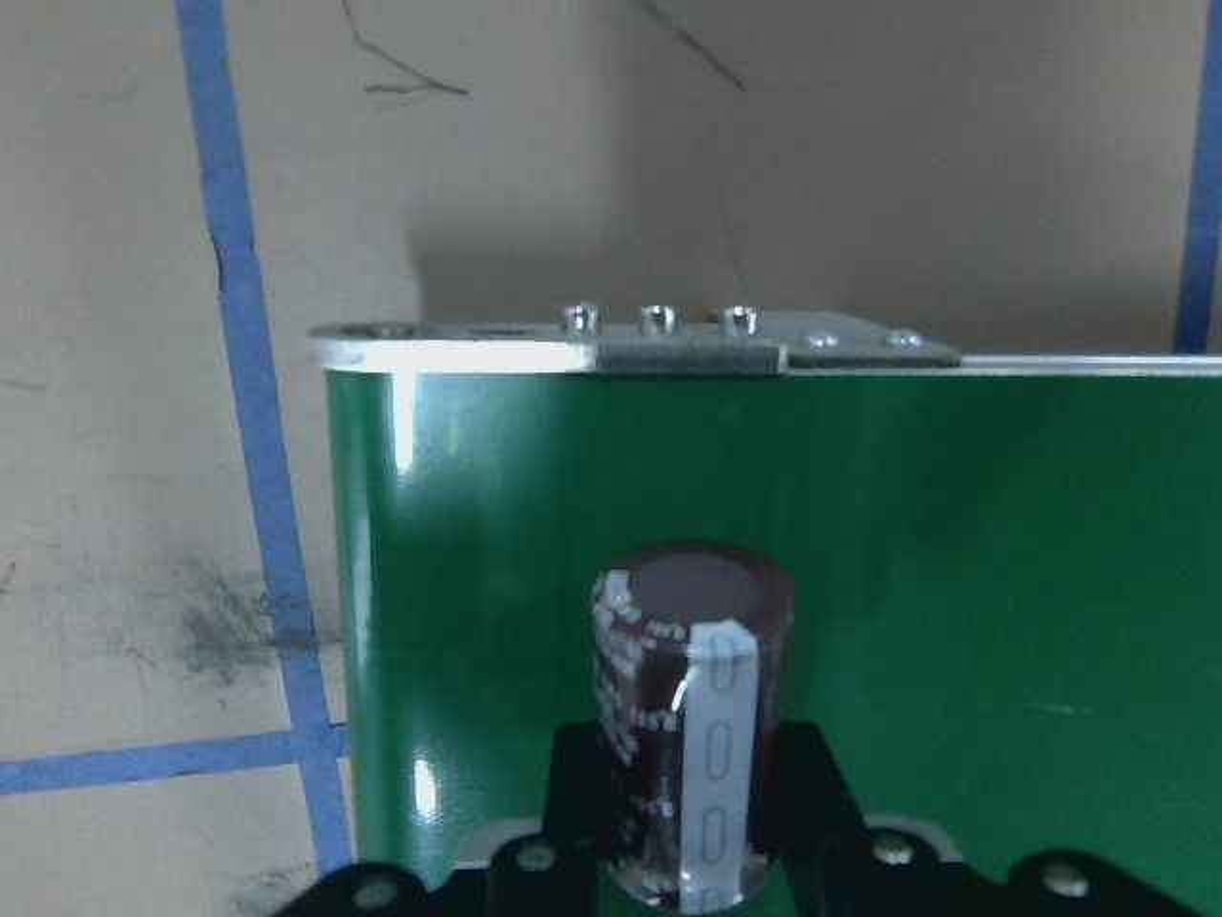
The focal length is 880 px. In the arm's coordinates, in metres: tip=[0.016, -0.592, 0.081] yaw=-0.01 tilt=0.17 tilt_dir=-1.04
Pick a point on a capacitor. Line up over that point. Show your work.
Capacitor: at (694, 616)
Going straight down, the gripper lands at: (684, 778)
Gap right in the image ≈ -0.002 m
Gap up in the image ≈ 0.043 m
Image right, in the arm's axes = (cos(yaw), sin(yaw)) = (cos(-0.01), sin(-0.01)) = (1.000, -0.010)
Image up, in the arm's axes = (-sin(yaw), cos(yaw)) = (0.010, 1.000)
Move = gap right × image right + gap up × image up = -0.002 × (1.000, -0.010) + 0.043 × (0.010, 1.000) = (-0.002, 0.043) m
Goal = tip + move = (0.016, -0.592) + (-0.002, 0.043) = (0.014, -0.549) m
Distance to move = √((-0.002)² + 0.043²) = 0.043 m
Lined up before the move (within 0.02 m)? 0.043 ≥ 0.02, so no
